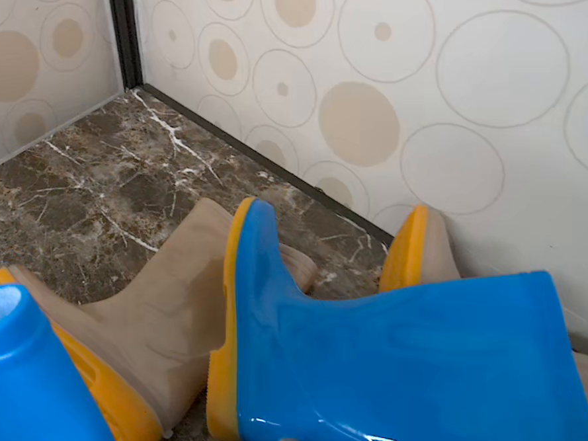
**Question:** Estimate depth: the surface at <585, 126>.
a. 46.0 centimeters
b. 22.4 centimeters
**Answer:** a. 46.0 centimeters

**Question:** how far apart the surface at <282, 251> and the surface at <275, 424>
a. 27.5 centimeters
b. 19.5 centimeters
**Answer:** b. 19.5 centimeters

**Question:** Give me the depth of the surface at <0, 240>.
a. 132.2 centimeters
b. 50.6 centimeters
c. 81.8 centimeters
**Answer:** b. 50.6 centimeters

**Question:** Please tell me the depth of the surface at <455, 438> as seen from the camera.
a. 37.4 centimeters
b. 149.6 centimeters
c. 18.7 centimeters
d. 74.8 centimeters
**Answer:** a. 37.4 centimeters

